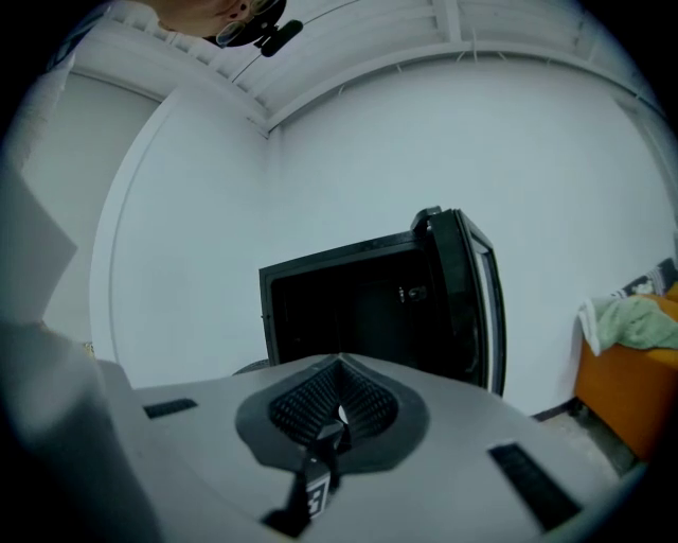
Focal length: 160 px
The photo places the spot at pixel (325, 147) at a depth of 101.1 cm.
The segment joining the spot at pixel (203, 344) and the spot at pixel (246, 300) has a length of 35.4 cm.
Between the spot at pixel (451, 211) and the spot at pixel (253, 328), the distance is 109.0 cm.
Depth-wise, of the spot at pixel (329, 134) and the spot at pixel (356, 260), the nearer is the spot at pixel (356, 260).
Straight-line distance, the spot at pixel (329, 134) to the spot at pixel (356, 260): 128.9 cm.
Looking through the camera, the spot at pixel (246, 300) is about 90.2 cm away.
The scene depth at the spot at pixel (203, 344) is 61.8 cm.
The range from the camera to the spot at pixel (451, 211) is 17.9 cm.
